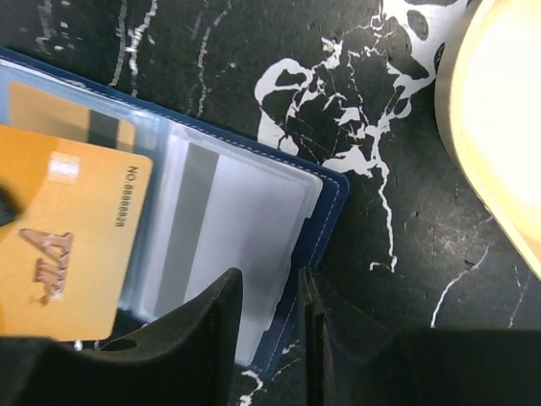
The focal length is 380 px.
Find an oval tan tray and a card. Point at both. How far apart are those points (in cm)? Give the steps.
Oval tan tray: at (516, 93), depth ~ 11.9 cm
Card: at (37, 112), depth ~ 14.9 cm
Offset in the image plane ~ 17.3 cm
Depth offset = 14.9 - 11.9 = 3.0 cm
Total distance = sqrt(offset in the image plane**2 + depth offset**2) = sqrt(17.3**2 + 3.0**2) = 17.6 cm
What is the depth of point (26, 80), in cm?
14.9
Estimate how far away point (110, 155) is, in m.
0.13
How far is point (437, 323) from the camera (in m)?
0.16
